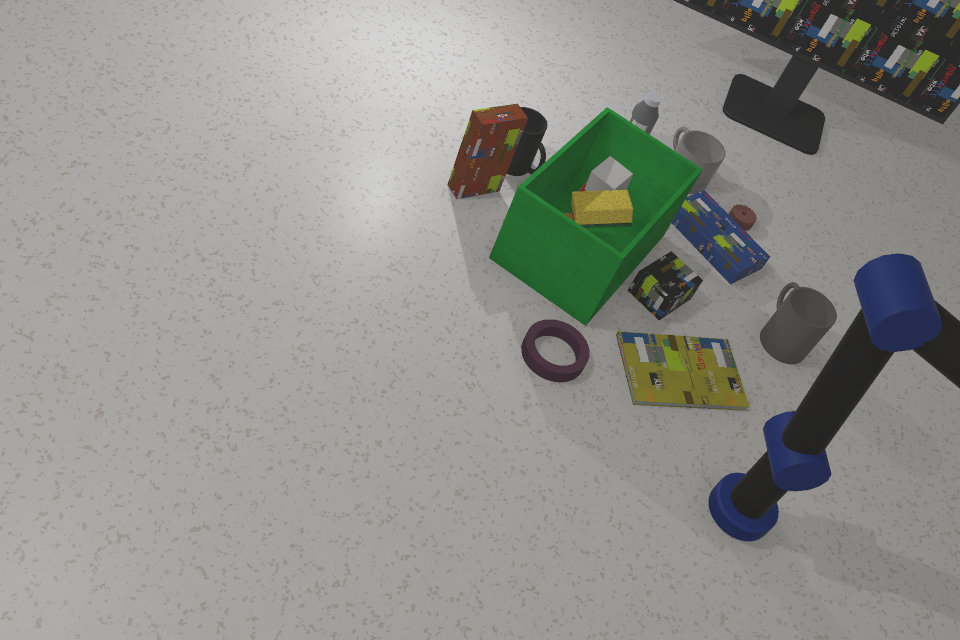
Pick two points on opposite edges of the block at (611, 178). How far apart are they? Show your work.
True size: about 6.5 cm
Edges: (592, 170), (627, 186)
Size in the image = sqrt((627 - 592)^2 + (186 - 170)^2) = 38 px
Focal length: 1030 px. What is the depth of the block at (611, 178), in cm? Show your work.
Distance from the camera = focal length * true size / size in the image = 1030 * 6.5 / 38 = 176.2 cm
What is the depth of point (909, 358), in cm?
187.0
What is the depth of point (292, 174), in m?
1.743
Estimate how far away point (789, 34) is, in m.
2.098
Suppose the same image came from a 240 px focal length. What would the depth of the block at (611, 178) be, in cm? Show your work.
Distance from the camera = focal length * true size / size in the image = 240 * 6.5 / 38 = 41.1 cm
